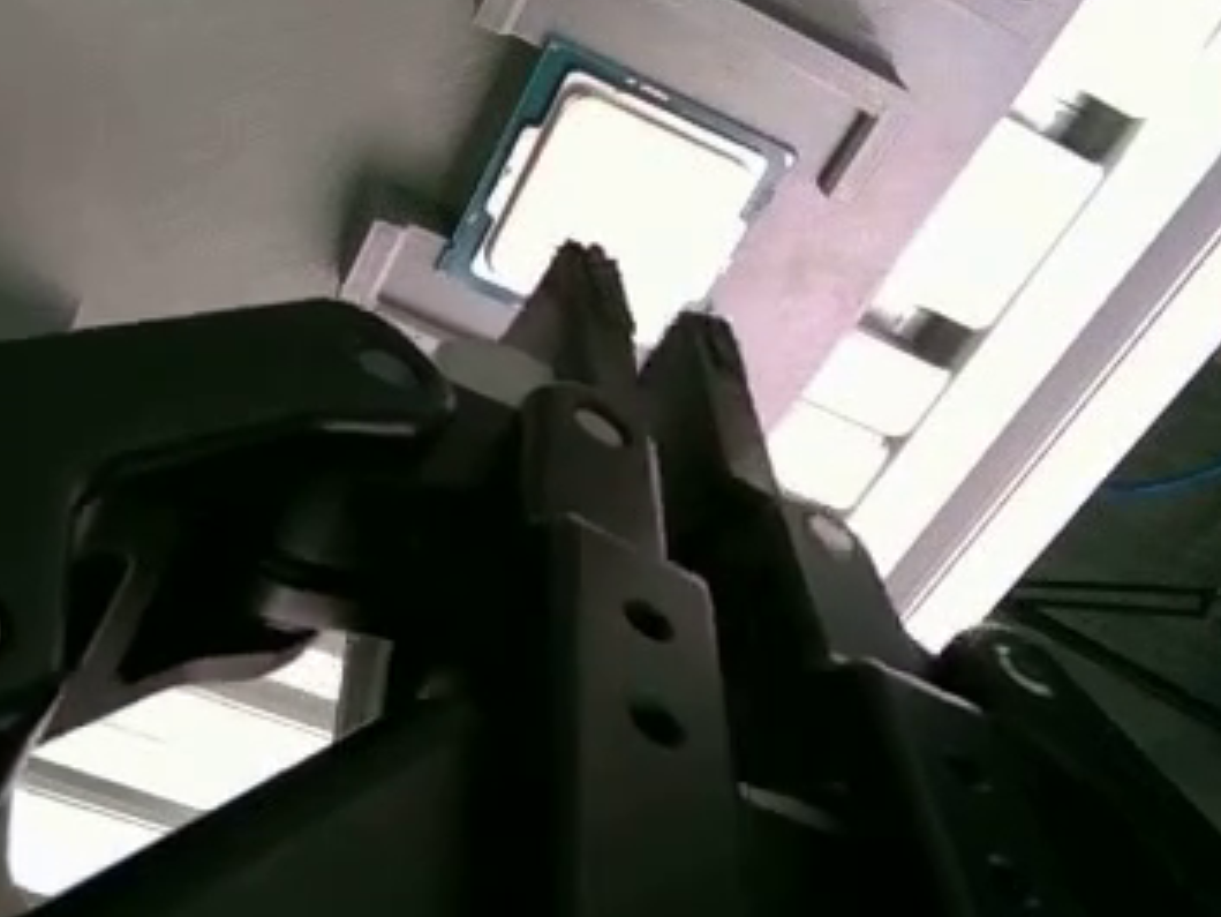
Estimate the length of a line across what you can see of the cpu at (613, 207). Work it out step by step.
True size ~ 3.6 cm
Edges: (495, 148), (724, 263)
Size in the image = sqrt((724 - 495)**2 + (263 - 148)**2) = 256 px
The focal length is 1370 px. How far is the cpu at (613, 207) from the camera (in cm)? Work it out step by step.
Depth = focal length * true size / size in the image = 1370 * 3.6 / 256 = 19.3 cm
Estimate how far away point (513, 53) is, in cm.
18.9
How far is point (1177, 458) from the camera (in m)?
1.26
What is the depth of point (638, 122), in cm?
18.1
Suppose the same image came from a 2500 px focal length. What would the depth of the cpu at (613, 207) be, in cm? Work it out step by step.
Depth = focal length * true size / size in the image = 2500 * 3.6 / 256 = 35.2 cm
